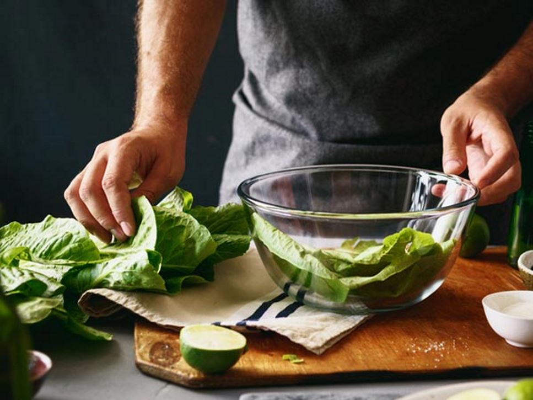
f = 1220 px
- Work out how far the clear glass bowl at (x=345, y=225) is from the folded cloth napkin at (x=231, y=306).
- 150 millimeters.
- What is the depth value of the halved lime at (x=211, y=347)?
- 1015 millimeters.
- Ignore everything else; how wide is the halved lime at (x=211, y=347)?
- 55 millimeters.
